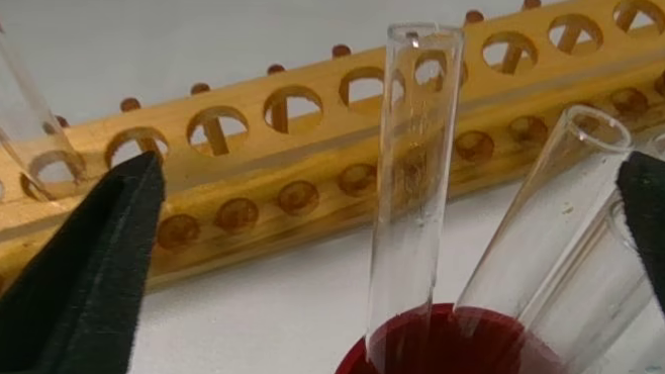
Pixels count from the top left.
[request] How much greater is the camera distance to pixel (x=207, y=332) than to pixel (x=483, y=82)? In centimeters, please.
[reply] 4.2 cm.
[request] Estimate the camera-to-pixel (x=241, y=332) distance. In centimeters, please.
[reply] 29.4 cm.
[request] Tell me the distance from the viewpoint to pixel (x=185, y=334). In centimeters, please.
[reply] 29.3 cm.
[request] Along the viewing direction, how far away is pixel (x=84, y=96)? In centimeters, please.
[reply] 35.6 cm.
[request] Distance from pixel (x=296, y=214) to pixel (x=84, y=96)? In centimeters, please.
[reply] 14.2 cm.
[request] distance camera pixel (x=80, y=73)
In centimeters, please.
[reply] 36.4 cm.
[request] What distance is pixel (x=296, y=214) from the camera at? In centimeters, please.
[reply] 30.7 cm.
